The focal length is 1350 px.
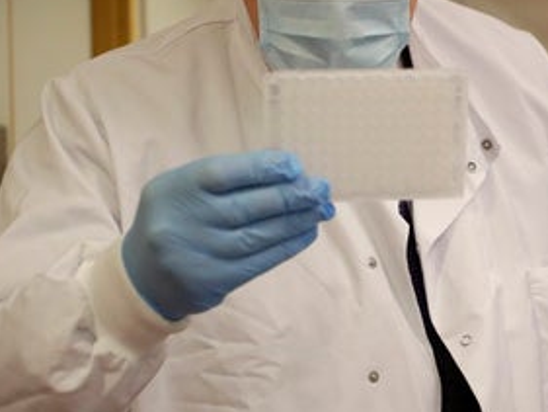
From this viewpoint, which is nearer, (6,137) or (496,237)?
(496,237)

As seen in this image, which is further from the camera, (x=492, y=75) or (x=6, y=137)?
(x=6, y=137)

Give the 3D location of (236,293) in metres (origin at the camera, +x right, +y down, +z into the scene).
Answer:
(-0.03, 0.08, 1.28)

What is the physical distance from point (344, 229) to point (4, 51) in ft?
7.96

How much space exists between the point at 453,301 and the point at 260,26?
32 centimetres

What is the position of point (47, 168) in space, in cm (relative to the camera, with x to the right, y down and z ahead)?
(-21, -3, 127)

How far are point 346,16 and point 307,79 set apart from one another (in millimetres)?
179

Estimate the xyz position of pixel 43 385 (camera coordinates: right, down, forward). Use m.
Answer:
(-0.17, 0.14, 1.04)

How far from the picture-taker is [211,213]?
1016 millimetres

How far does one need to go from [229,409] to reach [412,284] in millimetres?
218

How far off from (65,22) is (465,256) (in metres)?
2.74

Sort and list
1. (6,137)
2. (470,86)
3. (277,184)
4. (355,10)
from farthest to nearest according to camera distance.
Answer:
(6,137) > (470,86) > (355,10) > (277,184)

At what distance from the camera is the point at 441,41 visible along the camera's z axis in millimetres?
1495

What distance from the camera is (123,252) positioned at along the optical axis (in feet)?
3.47

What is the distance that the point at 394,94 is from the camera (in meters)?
1.09

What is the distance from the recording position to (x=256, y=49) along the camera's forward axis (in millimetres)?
1372

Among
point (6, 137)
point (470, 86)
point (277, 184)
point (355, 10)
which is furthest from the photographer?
point (6, 137)

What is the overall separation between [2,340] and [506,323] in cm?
51

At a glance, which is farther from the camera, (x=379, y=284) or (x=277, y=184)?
(x=379, y=284)

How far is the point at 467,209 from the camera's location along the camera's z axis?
136cm

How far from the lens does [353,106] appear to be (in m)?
1.09

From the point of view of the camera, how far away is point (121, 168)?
129 cm

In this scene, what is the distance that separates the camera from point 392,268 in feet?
4.31
